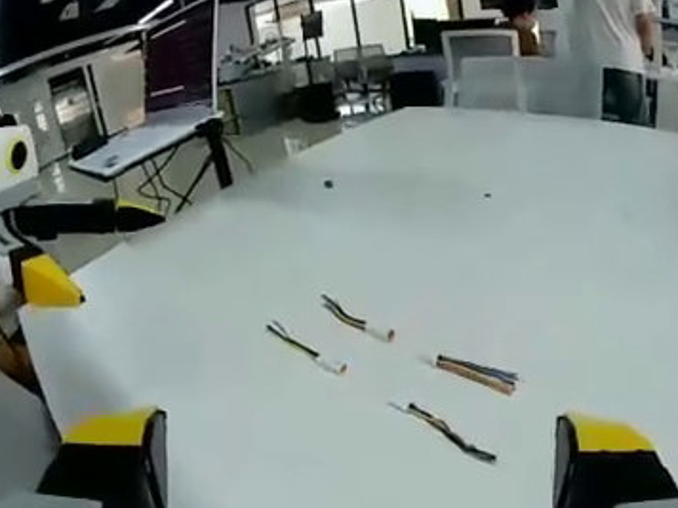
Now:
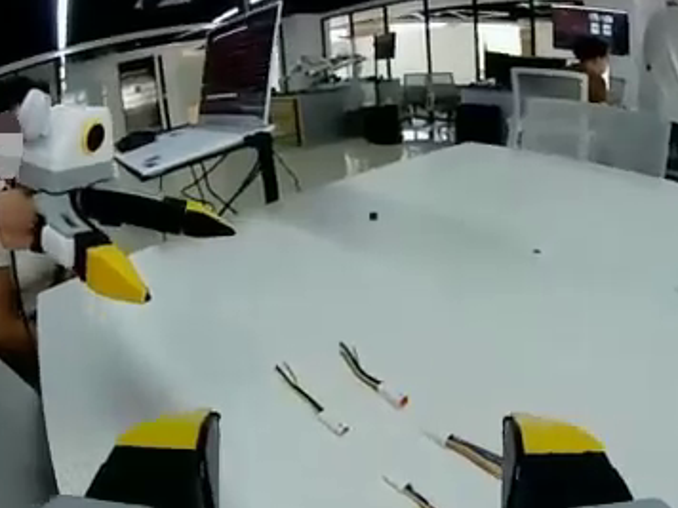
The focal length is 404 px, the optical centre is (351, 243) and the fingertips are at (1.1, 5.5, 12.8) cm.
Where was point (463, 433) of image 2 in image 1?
[451, 353]
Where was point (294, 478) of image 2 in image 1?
[305, 417]
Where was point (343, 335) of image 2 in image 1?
[323, 288]
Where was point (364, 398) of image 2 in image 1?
[354, 338]
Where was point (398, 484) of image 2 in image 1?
[402, 405]
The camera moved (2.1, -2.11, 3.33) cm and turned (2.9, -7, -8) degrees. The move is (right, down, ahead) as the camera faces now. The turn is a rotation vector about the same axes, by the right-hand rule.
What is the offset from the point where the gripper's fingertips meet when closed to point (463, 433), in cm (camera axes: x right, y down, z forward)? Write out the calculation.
Same point in image 1: (451, 353)
Lens distortion: too large to triangulate
Depth by eye ~ 26.6 cm
Right of the camera ~ 8.3 cm
Down from the camera ~ 14.0 cm
Offset = (right, down, depth) - fingertips = (8.3, 14.0, 26.6) - (1.1, 5.5, 12.8) = (7.2, 8.5, 13.8) cm
Is that point where the fingertips would close? no
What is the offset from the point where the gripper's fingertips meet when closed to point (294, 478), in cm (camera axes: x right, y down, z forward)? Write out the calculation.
Same point in image 1: (305, 417)
Lens distortion: too large to triangulate
Depth by eye ~ 24.2 cm
Right of the camera ~ -4.0 cm
Down from the camera ~ 16.2 cm
Offset = (right, down, depth) - fingertips = (-4.0, 16.2, 24.2) - (1.1, 5.5, 12.8) = (-5.1, 10.7, 11.4) cm
Is that point where the fingertips would close? no
